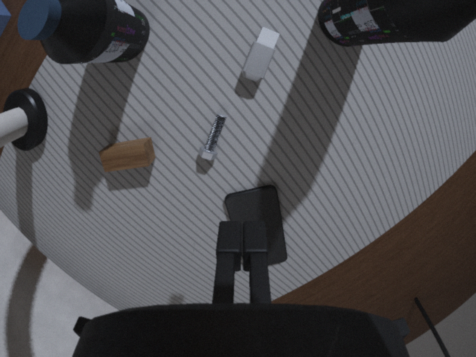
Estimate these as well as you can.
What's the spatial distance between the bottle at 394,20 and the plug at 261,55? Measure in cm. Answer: 13.4 cm.
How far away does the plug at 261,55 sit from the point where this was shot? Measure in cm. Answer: 21.1 cm.
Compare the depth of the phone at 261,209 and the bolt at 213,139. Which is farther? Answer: The phone.
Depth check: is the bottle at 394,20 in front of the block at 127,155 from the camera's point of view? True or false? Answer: True.
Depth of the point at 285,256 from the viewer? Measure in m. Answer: 0.345 m.
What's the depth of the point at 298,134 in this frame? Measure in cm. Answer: 26.9 cm.
